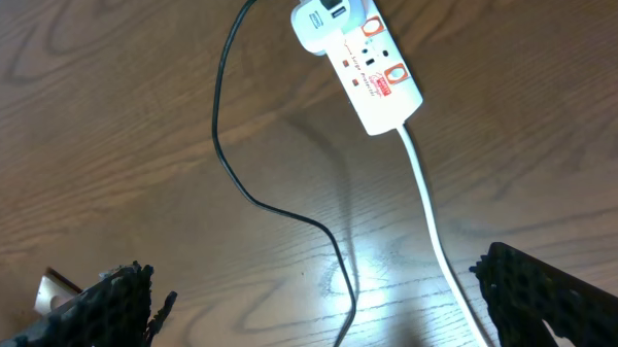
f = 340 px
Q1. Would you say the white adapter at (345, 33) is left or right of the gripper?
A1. right

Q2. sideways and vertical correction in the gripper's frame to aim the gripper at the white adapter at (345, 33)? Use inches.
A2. right 1.5in and up 1.9in

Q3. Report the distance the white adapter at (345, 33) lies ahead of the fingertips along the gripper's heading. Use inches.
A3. about 10.7in

